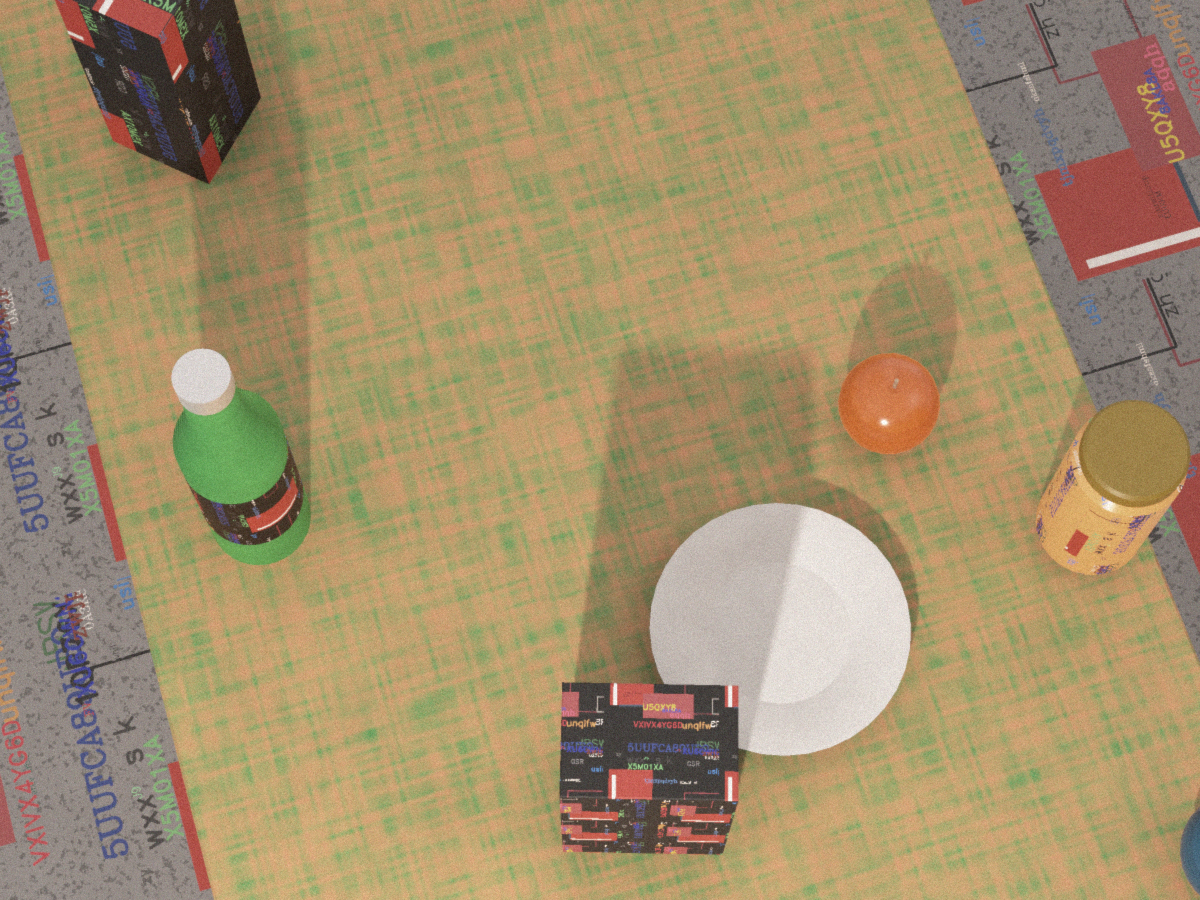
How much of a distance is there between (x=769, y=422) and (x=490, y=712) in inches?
9.69

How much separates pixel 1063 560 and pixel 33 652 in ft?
3.721

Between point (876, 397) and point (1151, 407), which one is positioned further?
point (876, 397)

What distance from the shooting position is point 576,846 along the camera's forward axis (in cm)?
133.3

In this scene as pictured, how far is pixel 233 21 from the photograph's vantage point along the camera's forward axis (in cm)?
141.2

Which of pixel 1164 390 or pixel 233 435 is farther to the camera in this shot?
pixel 1164 390

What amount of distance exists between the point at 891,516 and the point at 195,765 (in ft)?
1.432

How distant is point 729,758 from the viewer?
3.968 ft

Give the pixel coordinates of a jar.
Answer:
(1113, 486)

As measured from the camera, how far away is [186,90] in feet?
4.557

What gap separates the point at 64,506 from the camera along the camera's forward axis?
223.8 centimetres

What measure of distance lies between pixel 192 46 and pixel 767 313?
383 millimetres

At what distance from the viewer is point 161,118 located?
4.681 ft

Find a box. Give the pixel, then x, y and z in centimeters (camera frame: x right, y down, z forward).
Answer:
[648, 767], at (2.5, 16.2, 120.8)

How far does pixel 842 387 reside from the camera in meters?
1.410

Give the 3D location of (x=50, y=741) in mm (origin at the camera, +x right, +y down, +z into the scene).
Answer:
(-503, 267, 2162)

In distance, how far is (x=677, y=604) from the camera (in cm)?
138.7

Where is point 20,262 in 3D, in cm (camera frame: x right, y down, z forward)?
(-57.0, -18.4, 232.3)

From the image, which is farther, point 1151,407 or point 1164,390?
point 1164,390
